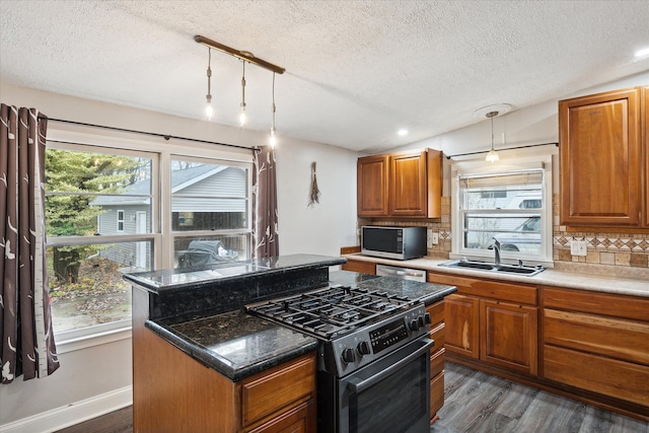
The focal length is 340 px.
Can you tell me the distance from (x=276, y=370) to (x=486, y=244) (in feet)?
10.1

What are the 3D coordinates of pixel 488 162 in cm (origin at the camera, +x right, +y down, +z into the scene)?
(173, -57, 362)

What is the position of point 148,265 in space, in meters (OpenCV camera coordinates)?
(-1.44, 0.40, 2.79)

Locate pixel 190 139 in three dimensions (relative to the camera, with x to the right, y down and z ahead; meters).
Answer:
(-1.14, -0.65, 2.90)

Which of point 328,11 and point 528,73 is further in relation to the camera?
point 528,73

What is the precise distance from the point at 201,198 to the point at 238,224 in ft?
1.51

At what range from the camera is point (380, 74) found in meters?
2.45

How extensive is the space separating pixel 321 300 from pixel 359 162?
276 centimetres

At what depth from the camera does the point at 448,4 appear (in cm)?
176

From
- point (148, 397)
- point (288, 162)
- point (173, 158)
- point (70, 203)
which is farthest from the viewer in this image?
point (288, 162)

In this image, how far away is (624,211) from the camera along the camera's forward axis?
2521mm

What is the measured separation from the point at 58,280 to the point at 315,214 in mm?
2418

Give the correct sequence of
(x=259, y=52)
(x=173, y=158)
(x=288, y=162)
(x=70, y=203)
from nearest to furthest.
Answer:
(x=259, y=52) → (x=70, y=203) → (x=173, y=158) → (x=288, y=162)

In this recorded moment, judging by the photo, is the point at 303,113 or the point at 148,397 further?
the point at 303,113

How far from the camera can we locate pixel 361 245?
14.1ft

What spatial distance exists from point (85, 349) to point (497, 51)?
344 centimetres

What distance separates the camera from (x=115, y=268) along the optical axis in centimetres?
263

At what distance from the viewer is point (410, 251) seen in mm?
3762

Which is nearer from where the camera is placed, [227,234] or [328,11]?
[328,11]

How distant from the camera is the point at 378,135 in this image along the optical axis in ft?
12.7

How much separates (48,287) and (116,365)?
2.52 ft

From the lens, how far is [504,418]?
2.38 meters

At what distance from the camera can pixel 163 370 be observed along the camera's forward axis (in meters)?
1.55
